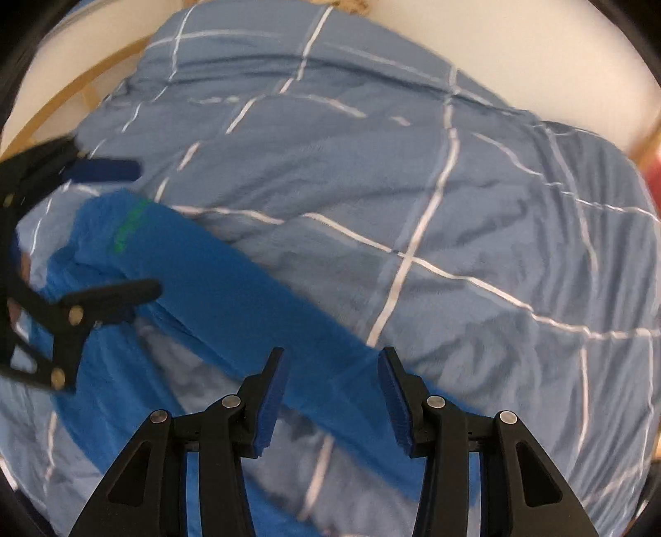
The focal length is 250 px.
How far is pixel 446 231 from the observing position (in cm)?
26.7

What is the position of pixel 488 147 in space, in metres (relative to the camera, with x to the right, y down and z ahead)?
(0.262, -0.228, 0.323)

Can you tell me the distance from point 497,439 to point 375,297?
19.5cm

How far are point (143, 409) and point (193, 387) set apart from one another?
0.198ft

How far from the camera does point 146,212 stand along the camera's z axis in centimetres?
23.5

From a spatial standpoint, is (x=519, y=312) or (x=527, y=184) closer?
(x=519, y=312)

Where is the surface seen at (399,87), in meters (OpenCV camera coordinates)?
(0.143, -0.413, 0.407)

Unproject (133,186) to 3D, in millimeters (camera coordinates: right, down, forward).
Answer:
(-282, -138, 261)

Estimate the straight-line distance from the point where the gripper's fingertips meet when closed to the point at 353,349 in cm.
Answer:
8.7

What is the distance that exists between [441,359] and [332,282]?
13.4 cm

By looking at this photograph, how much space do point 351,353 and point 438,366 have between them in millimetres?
93

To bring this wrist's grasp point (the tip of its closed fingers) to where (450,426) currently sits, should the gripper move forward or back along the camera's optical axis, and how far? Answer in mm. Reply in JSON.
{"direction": "back", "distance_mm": 68}

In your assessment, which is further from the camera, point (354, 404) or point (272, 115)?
point (272, 115)

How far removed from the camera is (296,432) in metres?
0.19

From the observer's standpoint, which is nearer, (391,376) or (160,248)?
(391,376)

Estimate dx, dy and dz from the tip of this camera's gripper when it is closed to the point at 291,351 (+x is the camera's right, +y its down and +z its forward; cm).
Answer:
(-3.4, 1.9, 7.3)

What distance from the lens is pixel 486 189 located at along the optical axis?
290mm

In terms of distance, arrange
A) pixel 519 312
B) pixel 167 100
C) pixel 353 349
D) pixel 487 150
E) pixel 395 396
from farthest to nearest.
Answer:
pixel 167 100 > pixel 487 150 > pixel 519 312 > pixel 353 349 > pixel 395 396

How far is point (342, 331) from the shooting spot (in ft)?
0.72

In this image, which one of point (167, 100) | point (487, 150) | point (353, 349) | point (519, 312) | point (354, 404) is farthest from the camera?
point (167, 100)

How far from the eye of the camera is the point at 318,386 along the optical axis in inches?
7.66

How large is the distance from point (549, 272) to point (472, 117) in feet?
1.25

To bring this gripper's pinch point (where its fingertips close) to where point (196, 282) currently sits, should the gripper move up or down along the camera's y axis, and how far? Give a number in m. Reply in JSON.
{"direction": "up", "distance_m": 0.037}

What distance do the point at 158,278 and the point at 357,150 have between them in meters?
0.26

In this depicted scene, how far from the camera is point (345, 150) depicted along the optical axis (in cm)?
27.1

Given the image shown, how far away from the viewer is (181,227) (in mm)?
233

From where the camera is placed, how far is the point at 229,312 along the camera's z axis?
0.687ft
